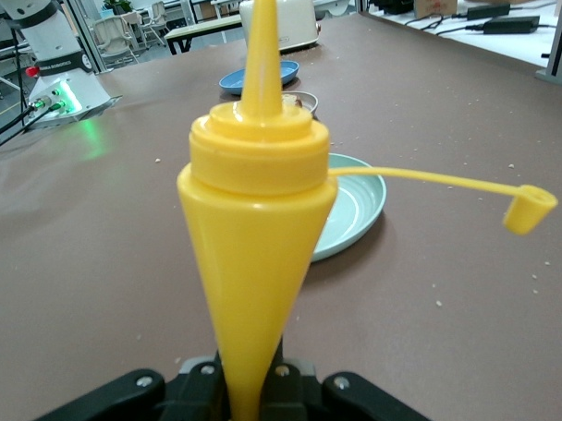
Question: Which one is deeper in the image, point (173, 138) or point (119, 349)?
Answer: I think point (173, 138).

Question: Which one is deeper in the image, the yellow squeeze bottle near (259, 205) or the mint green plate near (357, 208)?
Answer: I think the mint green plate.

Question: Which one is deeper in the image, point (301, 199) or point (29, 245)?
Answer: I think point (29, 245).

Question: Which one is deeper in the image, point (310, 16) or point (192, 121)?
Answer: I think point (310, 16).

Question: Say whether point (259, 282) is located less than 10 centimeters from the camera that shot this. Answer yes or no.
Answer: yes

Question: Work out how far the yellow squeeze bottle near (259, 205) is from the mint green plate near (357, 208).
Answer: They're about 30.6 centimeters apart.

Question: Report the point-to-point distance between point (301, 199) and point (119, 349).
Answer: Close to 27.5 centimeters.

